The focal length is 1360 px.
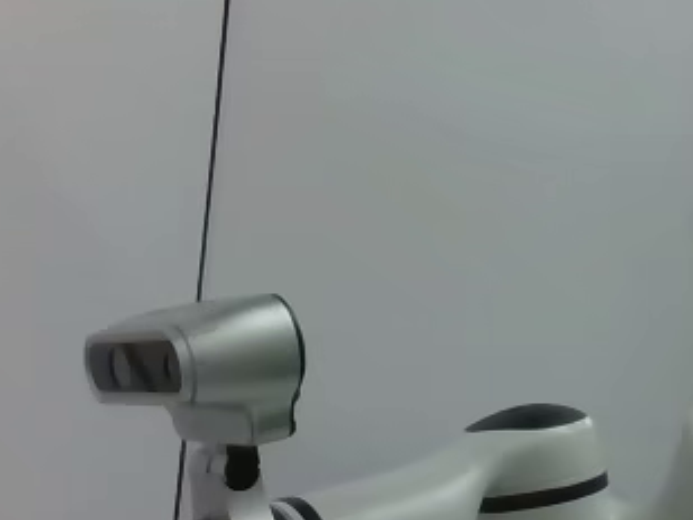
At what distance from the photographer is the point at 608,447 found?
1.013 m

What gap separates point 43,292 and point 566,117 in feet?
1.431

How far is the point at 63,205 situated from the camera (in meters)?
0.893

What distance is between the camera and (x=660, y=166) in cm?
106.0

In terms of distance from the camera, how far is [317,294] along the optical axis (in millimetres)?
1055

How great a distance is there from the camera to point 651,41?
3.557 ft

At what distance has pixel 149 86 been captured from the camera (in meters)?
0.998

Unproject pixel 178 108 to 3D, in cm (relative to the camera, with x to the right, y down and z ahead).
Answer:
(-12.5, -11.3, 103.9)

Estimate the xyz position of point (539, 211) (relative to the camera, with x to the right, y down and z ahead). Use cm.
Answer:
(15.0, -3.8, 105.8)

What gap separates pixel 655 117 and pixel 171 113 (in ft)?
1.231

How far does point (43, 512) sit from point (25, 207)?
0.191 meters

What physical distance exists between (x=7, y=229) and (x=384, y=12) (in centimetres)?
39.9

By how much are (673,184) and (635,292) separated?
92mm

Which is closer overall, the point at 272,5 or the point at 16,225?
the point at 16,225

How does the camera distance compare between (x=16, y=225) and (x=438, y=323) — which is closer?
(x=16, y=225)

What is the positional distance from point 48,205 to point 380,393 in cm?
29.7

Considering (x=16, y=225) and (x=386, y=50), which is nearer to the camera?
(x=16, y=225)

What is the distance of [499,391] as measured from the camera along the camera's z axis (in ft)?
3.374

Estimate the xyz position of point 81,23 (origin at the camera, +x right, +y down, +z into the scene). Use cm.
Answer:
(-17.1, -15.4, 91.3)

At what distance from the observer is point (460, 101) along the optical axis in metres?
1.084

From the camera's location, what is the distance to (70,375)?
899 mm
